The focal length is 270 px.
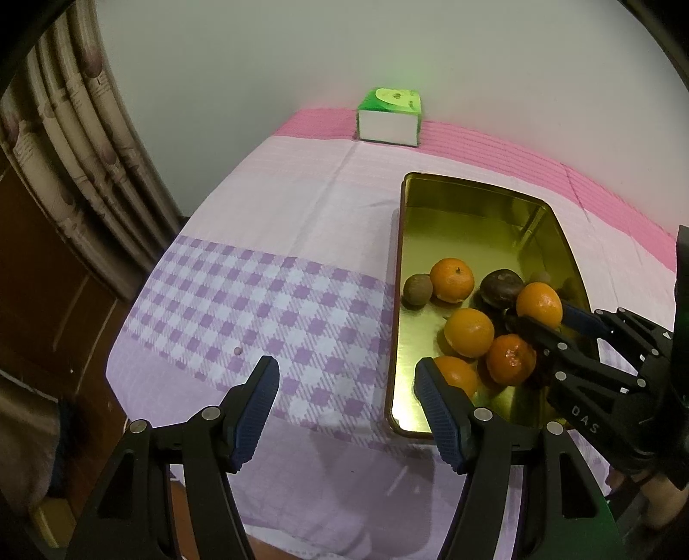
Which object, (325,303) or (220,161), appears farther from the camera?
(220,161)

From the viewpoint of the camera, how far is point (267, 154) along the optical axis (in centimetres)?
36.2

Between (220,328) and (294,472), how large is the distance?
135mm

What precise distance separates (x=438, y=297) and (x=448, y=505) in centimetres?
16.7

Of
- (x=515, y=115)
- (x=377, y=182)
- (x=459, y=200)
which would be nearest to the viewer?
(x=459, y=200)

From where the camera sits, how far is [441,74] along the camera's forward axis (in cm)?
32.6

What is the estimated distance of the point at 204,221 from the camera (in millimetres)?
287

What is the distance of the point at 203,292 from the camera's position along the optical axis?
234mm

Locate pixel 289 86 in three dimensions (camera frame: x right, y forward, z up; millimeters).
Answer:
(-116, 421, 424)

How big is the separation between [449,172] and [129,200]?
98.4 cm

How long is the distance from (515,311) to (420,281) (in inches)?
3.45

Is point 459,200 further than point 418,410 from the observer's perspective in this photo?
Yes

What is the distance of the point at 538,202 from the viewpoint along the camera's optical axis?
0.22 meters

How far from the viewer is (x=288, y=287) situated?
0.23m

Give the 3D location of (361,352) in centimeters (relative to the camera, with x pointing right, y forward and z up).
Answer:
(1.2, 19.9, -4.7)

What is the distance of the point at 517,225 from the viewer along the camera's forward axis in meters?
0.26

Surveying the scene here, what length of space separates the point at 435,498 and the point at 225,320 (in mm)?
224

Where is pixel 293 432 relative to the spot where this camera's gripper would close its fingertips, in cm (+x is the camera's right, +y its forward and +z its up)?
(-3.7, 3.8, -6.7)

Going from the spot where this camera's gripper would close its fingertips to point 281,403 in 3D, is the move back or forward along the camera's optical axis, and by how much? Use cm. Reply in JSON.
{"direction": "forward", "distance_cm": 5.0}

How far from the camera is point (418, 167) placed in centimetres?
32.6

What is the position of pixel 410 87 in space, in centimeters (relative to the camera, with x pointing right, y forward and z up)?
(11.9, 36.7, 37.2)

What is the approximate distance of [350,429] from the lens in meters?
0.17

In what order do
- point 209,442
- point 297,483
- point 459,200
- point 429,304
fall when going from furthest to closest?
point 459,200 → point 429,304 → point 297,483 → point 209,442

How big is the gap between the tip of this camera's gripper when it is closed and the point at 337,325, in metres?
0.08

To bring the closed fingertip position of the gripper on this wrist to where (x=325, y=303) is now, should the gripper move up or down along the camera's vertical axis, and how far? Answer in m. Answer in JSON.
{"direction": "up", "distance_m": 0.024}

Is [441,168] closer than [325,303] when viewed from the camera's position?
No

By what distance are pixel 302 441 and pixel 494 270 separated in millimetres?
228
